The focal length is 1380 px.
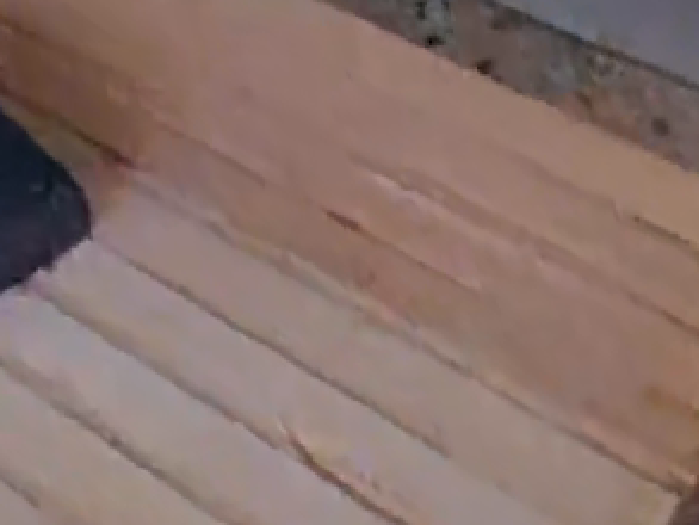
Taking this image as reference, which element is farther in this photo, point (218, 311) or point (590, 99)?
point (590, 99)

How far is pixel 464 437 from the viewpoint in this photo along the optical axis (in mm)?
472

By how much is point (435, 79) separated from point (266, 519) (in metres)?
0.22

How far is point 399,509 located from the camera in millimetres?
460

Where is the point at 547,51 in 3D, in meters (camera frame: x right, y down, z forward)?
(0.272, -0.290, 1.873)

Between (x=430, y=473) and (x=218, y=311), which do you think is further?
(x=218, y=311)

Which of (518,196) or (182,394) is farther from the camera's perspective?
(518,196)

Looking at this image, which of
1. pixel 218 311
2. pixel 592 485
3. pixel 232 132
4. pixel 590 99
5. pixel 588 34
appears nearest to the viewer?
pixel 592 485

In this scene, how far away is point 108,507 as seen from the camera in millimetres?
471

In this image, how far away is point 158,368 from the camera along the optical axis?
1.650 feet

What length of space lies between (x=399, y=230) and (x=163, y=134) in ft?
0.36

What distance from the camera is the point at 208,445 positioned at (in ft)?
1.58

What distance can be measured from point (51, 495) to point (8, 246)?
0.332ft

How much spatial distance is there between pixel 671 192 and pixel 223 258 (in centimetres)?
113.4

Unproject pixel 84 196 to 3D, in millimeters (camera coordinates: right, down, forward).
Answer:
(-102, -26, 545)

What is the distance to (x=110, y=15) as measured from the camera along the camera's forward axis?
2.084 ft

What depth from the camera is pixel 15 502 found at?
0.48m

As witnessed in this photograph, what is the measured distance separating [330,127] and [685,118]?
1.15 meters

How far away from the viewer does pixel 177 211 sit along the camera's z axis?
55.1 cm

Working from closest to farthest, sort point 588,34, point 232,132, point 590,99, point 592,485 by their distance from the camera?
1. point 592,485
2. point 232,132
3. point 590,99
4. point 588,34

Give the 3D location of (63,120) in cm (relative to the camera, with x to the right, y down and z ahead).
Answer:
(-11.9, -6.0, 58.6)

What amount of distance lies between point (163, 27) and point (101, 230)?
126mm

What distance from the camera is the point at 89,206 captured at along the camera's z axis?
54.6 cm
